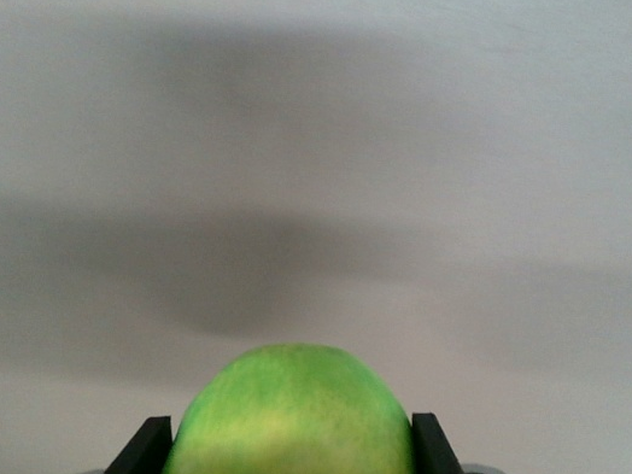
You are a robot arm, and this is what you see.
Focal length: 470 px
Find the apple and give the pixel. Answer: (x=285, y=425)
